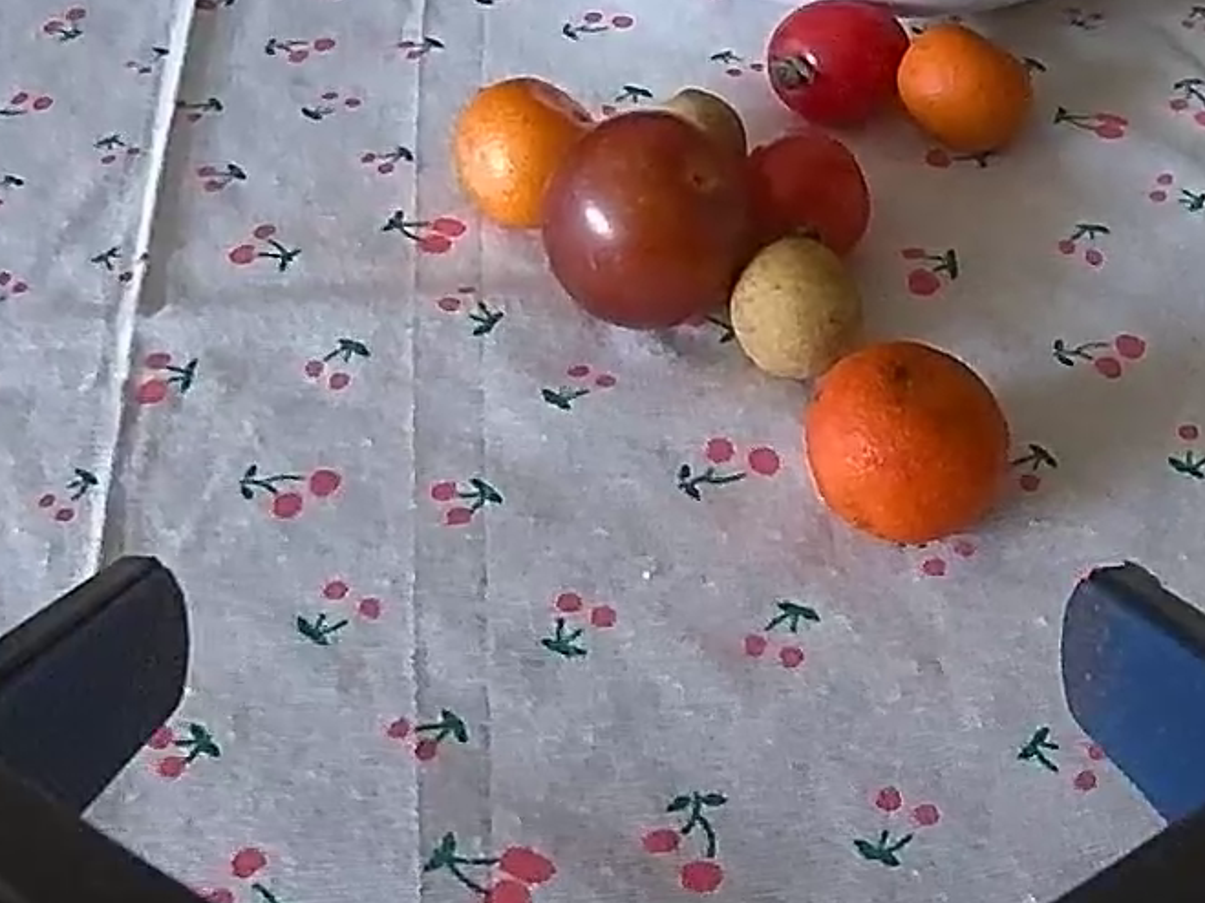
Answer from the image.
Can you confirm whether the small orange fruit at 898,428 is wider than 1.8 cm? Reply YES or NO.
Answer:
YES
To place the dark red round fruit at 644,222 at the small orange fruit at 898,428, which direction across the image would it travel, left or right?
Answer:
right
To get the small orange fruit at 898,428 onto the dark red round fruit at 644,222, is the required image direction down or up?
Answer:
up
Quick check: is the dark red round fruit at 644,222 more than 2 cm wide? Reply YES or NO.
Answer:
YES
